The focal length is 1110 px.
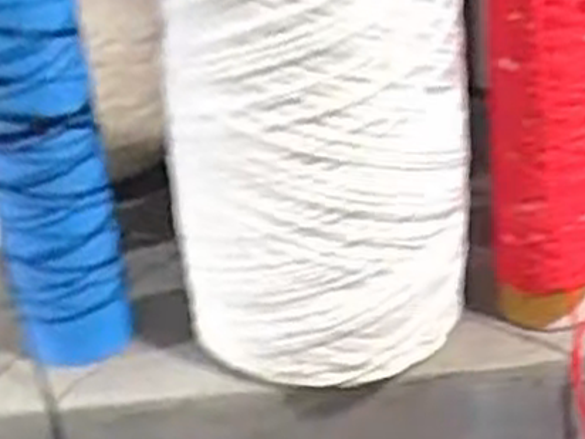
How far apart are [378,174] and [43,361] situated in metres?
0.287

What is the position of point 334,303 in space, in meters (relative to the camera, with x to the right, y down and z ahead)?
(0.028, 0.055, 0.727)

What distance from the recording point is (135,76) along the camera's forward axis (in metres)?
1.030

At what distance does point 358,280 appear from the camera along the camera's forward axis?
72.3cm

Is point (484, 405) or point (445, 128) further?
point (484, 405)

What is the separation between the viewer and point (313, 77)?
26.12 inches

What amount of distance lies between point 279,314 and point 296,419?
88 millimetres

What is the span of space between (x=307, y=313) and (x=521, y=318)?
17.5 cm

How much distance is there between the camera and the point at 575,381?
2.529 ft

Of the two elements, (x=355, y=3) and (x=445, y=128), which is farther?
(x=445, y=128)

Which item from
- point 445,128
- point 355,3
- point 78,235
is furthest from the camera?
point 78,235

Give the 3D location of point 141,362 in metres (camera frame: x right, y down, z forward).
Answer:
(-0.104, 0.101, 0.798)

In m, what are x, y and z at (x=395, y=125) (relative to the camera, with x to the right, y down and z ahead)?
(0.064, -0.058, 0.686)

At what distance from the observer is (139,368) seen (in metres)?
0.793

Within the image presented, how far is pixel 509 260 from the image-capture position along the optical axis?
77.8cm

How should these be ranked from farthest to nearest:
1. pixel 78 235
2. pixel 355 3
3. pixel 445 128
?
1. pixel 78 235
2. pixel 445 128
3. pixel 355 3

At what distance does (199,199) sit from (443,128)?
0.164 metres

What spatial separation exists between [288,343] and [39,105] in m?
0.220

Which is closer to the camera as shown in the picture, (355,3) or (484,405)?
(355,3)

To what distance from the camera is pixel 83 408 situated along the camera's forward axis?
30.88 inches

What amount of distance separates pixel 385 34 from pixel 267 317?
207mm

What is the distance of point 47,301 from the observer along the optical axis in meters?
0.803

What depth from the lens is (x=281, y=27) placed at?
65.6 centimetres
